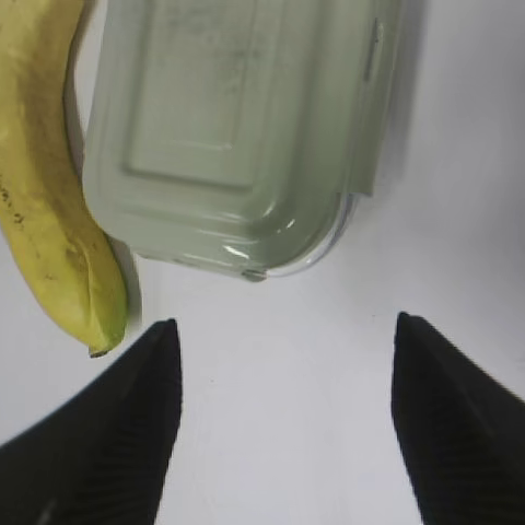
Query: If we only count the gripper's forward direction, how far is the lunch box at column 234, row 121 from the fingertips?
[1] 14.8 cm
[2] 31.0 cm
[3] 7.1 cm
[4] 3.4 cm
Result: 3
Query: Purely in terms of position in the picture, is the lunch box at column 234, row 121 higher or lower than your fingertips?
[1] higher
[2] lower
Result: 1
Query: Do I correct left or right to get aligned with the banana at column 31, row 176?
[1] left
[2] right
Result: 1
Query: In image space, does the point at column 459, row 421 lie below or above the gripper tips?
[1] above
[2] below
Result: 2
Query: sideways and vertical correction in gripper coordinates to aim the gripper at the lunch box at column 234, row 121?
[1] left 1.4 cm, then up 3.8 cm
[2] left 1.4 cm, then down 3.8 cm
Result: 1
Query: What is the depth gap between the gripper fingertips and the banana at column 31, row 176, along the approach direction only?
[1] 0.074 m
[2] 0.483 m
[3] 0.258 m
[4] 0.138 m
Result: 4
